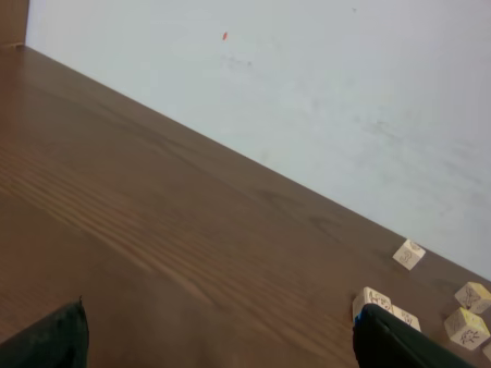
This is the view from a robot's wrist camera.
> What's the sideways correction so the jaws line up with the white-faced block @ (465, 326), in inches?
11 in to the right
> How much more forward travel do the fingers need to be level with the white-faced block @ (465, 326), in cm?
23 cm
